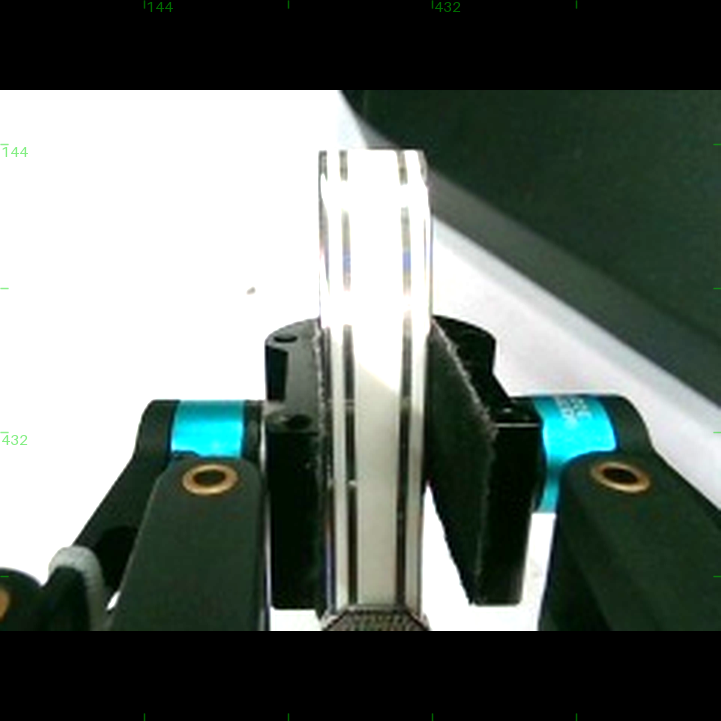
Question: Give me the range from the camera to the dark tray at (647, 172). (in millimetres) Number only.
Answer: 189

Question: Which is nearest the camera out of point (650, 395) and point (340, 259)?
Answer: point (340, 259)

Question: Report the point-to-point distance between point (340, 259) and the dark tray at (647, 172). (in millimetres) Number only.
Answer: 136

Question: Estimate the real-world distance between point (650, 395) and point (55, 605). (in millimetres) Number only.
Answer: 142

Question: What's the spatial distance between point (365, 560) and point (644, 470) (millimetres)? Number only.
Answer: 36

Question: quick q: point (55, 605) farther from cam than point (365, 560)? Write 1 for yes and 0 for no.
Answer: 0

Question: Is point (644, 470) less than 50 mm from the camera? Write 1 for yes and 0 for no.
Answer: 0

